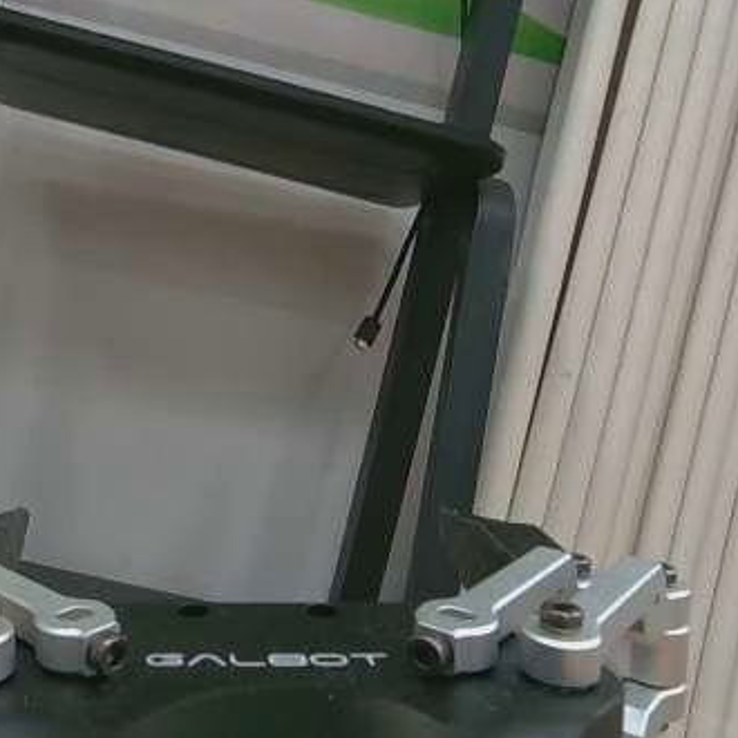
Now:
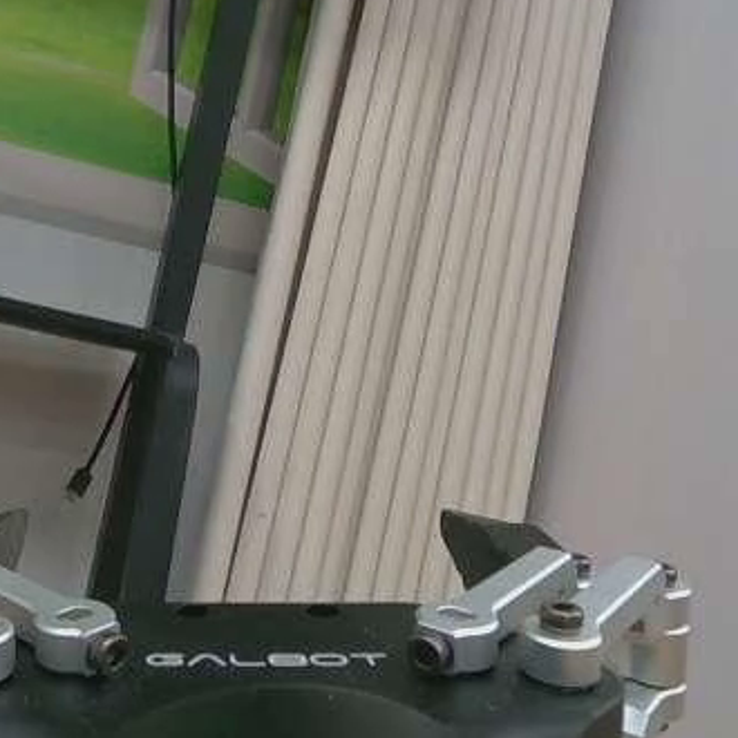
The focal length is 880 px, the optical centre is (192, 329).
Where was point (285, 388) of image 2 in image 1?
[593, 239]
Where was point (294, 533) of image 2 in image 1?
[602, 399]
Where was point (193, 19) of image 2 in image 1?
out of view
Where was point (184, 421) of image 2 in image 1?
[501, 252]
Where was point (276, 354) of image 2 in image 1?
[581, 204]
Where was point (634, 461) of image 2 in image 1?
out of view
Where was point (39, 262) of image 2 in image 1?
hidden
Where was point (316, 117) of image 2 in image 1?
out of view
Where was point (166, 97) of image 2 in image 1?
out of view
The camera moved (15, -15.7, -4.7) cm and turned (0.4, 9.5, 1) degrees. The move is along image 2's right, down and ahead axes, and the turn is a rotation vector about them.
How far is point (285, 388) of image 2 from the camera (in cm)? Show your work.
In image 1: (593, 239)
Lens distortion: small
Corrected for the turn = (593, 239) rotated by (-0.4, -9.5, -1) degrees = (426, 245)
Shift in y = 245 - 388 = -143 px
Pixels from centre = 245 - 329 = -84 px
Depth = (focal length * move down - pixels from centre * move ahead) / shift = (880 * (-15.7) - (-84) * (-4.7)) / (-143) = (-13816 - 394.8) / (-143) = -14210.8 / (-143) = 99.4 cm
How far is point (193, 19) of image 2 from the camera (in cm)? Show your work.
In image 1: out of view, so can't triangulate
Depth by eye ~ 110.3 cm
